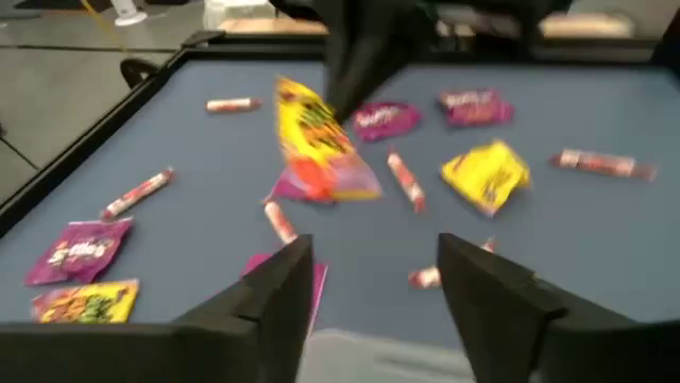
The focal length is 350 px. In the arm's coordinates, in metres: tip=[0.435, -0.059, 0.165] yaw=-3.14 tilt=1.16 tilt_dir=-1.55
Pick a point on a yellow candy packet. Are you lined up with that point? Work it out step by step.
Yellow candy packet: pixel (485, 171)
Where the gripper would land if lowered straight down: below the picture
Gap right in the picture ≈ 0.119 m
Gap up in the picture ≈ 0.188 m
Picture right, in the arm's axes = (cos(yaw), sin(yaw)) = (cos(-3.14), sin(-3.14)) = (-1.000, -0.002)
Picture up, in the arm's axes = (-sin(yaw), cos(yaw)) = (0.002, -1.000)
Move = gap right × picture right + gap up × picture up = 0.119 × (-1.000, -0.002) + 0.188 × (0.002, -1.000) = (-0.119, -0.188) m
Target = tip + move = (0.435, -0.059) + (-0.119, -0.188) = (0.316, -0.247) m
Distance to move = √((-0.119)² + (-0.188)²) = 0.222 m
Lined up (within 0.02 m)? 0.222 ≥ 0.02, so no
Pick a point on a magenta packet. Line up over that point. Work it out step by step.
Magenta packet: pixel (386, 120)
Where the gripper would land if lowered straight down: below the picture
Gap right in the picture ≈ 0.035 m
Gap up in the picture ≈ 0.304 m
Picture right, in the arm's axes = (cos(yaw), sin(yaw)) = (cos(-3.14), sin(-3.14)) = (-1.000, -0.002)
Picture up, in the arm's axes = (-sin(yaw), cos(yaw)) = (0.002, -1.000)
Move = gap right × picture right + gap up × picture up = 0.035 × (-1.000, -0.002) + 0.304 × (0.002, -1.000) = (-0.034, -0.304) m
Target = tip + move = (0.435, -0.059) + (-0.034, -0.304) = (0.401, -0.363) m
Distance to move = √((-0.034)² + (-0.304)²) = 0.306 m
Already lined up (within 0.02 m)? 0.306 ≥ 0.02, so no
